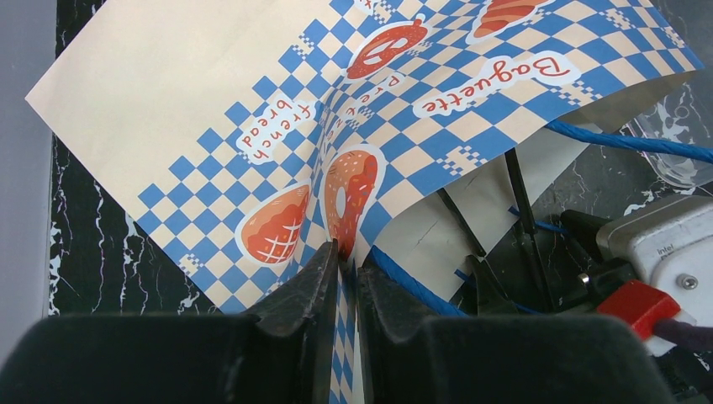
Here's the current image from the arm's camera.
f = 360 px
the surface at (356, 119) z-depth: 16cm.
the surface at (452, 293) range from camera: 31cm.
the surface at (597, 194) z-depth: 31cm.
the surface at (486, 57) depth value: 15cm.
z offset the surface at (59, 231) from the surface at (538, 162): 7cm.
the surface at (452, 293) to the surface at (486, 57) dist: 22cm.
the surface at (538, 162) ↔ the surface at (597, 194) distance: 5cm.
